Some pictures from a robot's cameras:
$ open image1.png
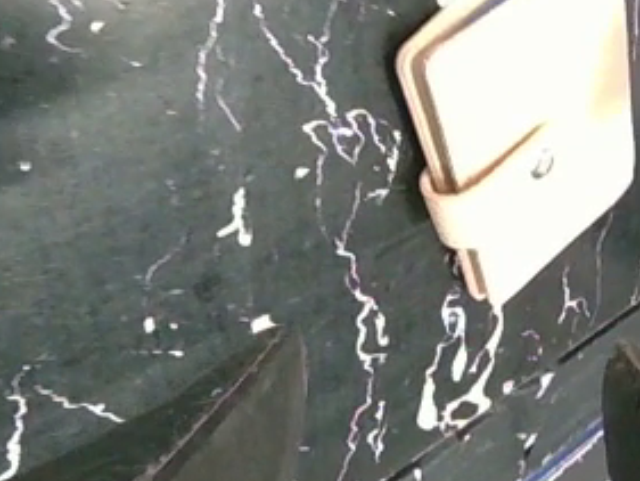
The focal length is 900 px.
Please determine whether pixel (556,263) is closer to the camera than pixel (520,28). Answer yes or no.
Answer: No.
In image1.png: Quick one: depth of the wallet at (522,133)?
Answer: Around 0.250 m.
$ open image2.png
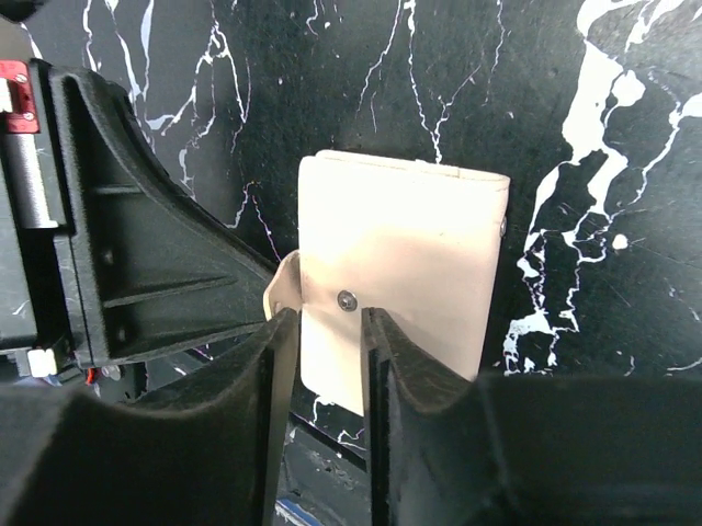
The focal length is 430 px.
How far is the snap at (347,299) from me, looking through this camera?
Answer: Around 0.165 m.
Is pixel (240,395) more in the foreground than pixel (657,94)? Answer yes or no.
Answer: Yes.
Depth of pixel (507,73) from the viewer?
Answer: Around 0.131 m.
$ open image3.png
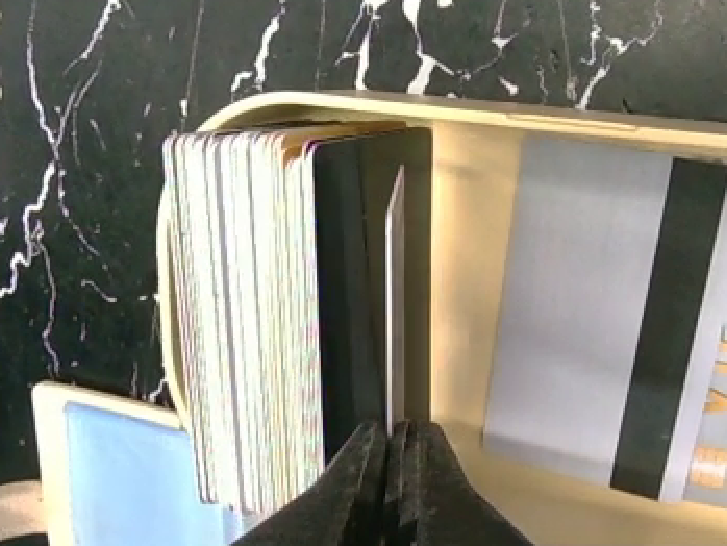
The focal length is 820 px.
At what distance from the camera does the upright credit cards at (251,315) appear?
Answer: Around 0.174 m.
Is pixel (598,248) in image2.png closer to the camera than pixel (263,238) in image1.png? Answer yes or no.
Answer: Yes.
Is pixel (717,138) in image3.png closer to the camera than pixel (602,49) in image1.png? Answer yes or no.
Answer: Yes.
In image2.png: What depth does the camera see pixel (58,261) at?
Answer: Around 0.138 m.
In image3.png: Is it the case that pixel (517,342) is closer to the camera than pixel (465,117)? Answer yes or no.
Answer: No.
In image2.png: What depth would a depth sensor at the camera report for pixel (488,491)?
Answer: Around 0.039 m.
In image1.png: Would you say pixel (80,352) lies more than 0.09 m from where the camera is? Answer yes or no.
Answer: Yes.
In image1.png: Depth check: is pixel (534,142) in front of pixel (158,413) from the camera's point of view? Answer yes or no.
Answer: No.
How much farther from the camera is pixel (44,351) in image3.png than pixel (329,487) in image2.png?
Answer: 0.042 m.
